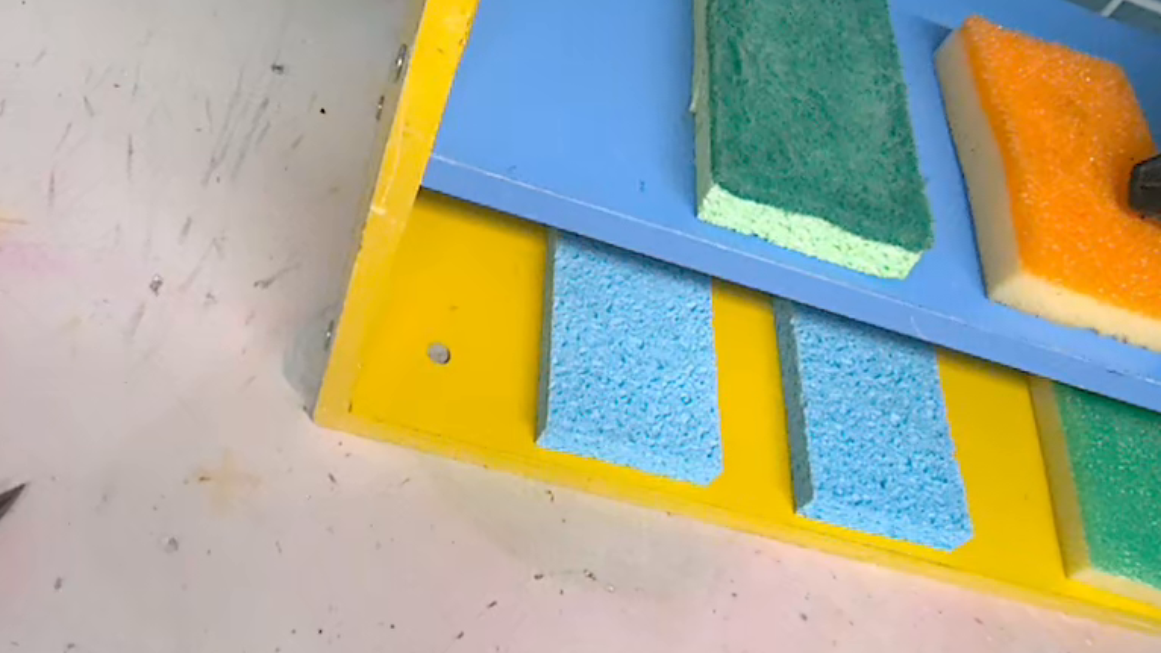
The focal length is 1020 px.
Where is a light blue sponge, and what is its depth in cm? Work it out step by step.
Pixel: (632, 359)
Opposite edges: (545, 353), (715, 365)
Span in pixels = √((715 - 545)² + (365 - 353)²) = 170 px
Real span ≈ 7.5 cm
Depth = focal length · real span / span in pixels = 1020 · 7.5 / 170 = 45.0 cm
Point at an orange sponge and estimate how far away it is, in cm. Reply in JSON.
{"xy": [1089, 265], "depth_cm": 32.1}
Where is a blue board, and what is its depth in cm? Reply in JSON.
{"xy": [563, 146], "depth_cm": 30.4}
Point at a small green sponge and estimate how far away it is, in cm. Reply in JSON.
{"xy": [794, 56], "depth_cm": 33.0}
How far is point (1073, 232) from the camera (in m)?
0.326
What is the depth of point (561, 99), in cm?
31.5
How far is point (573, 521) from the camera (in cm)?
41.0
